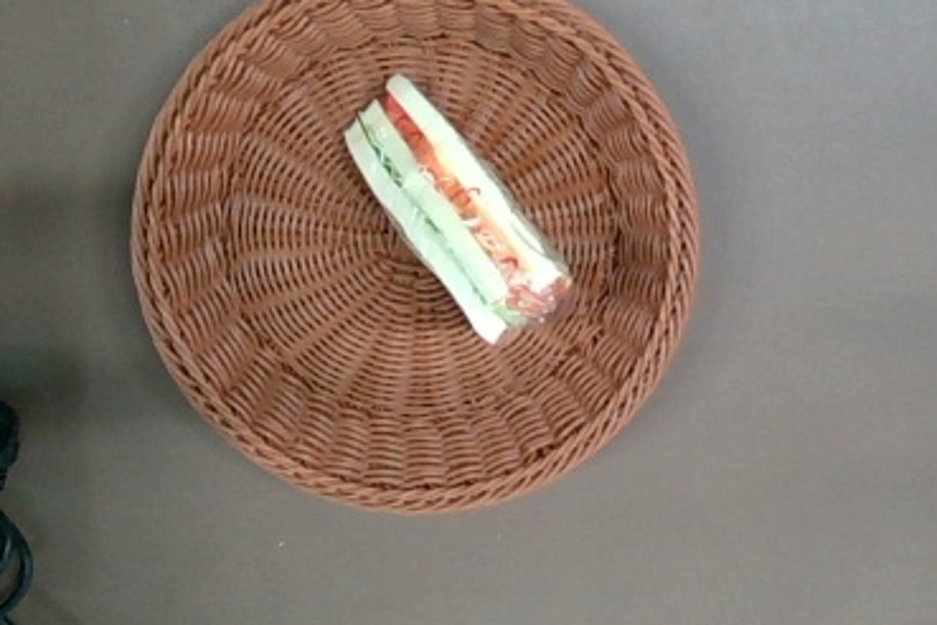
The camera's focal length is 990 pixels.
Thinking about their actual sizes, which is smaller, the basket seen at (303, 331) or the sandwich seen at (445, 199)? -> The sandwich
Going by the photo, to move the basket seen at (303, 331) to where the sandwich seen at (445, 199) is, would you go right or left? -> Right
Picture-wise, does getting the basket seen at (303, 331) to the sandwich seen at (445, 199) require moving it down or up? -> Up
